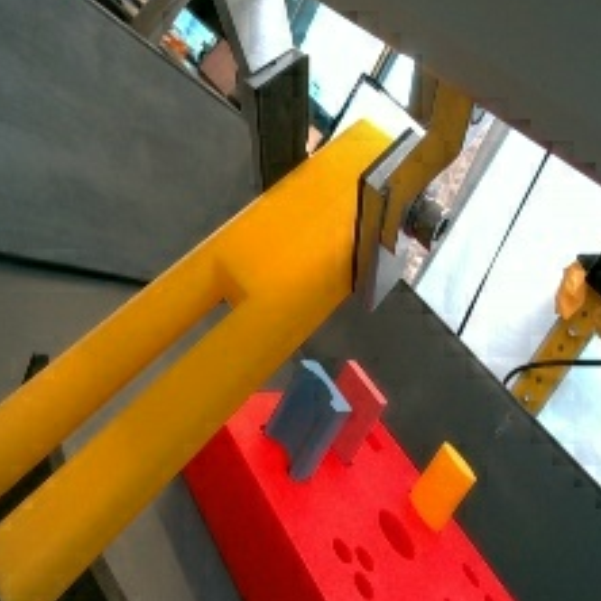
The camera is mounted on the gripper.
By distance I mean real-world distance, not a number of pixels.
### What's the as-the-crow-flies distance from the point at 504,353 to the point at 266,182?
I'd say 52.5 cm.

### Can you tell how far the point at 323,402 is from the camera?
Somewhere near 28.8 cm.

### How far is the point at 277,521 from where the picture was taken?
25.0 cm.

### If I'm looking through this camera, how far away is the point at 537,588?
44.2 cm from the camera.

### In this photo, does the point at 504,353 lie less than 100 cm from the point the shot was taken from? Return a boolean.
true

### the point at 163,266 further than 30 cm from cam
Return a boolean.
true

